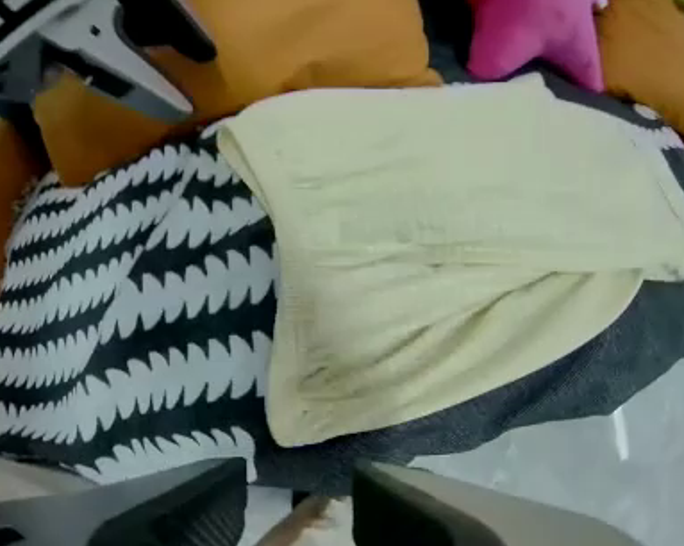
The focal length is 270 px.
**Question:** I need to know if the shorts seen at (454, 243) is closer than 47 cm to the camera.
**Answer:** yes

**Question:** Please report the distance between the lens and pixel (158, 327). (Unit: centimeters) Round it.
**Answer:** 18 cm

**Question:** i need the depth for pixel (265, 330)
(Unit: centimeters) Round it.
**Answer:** 18 cm

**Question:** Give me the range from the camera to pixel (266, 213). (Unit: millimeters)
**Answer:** 217 mm

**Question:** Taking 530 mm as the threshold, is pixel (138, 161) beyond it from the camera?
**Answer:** no

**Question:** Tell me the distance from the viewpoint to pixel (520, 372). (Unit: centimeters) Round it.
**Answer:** 16 cm

